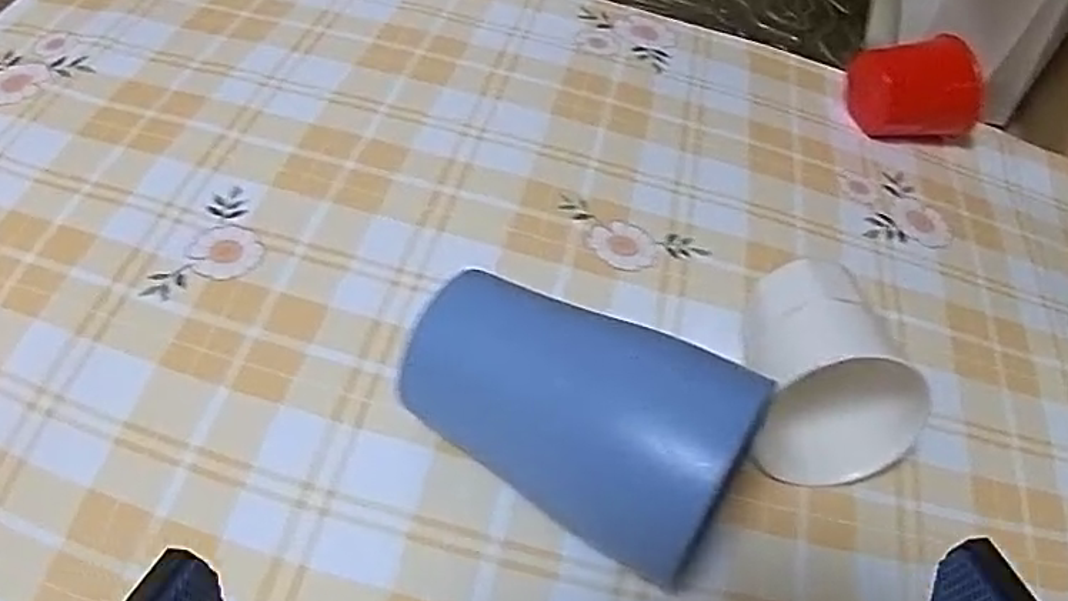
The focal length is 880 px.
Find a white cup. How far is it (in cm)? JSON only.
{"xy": [837, 393], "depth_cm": 29.2}
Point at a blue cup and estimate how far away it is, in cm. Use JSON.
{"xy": [580, 443], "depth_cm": 23.8}
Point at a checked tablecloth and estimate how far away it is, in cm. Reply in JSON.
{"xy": [37, 350], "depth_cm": 27.4}
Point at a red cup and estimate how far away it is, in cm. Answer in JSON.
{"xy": [915, 89], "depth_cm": 45.8}
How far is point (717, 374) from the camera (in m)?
0.243
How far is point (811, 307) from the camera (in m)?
0.298
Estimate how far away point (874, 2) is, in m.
0.563
